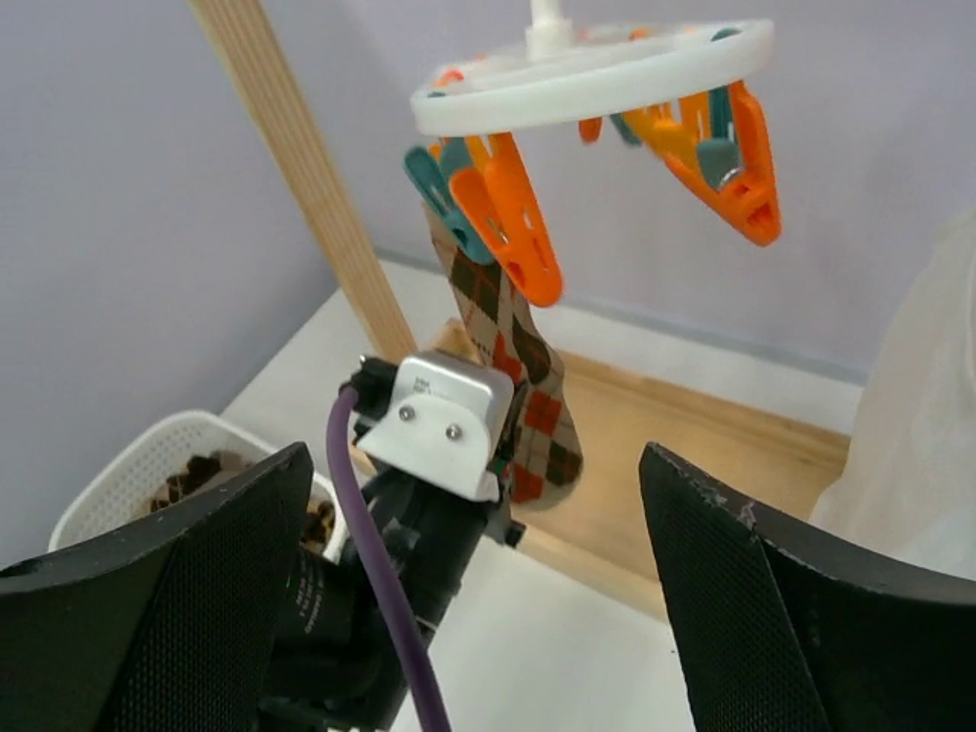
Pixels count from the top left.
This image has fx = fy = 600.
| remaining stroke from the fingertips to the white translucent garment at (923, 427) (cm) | 12.1 |
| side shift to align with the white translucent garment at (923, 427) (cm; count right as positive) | 26.6 |
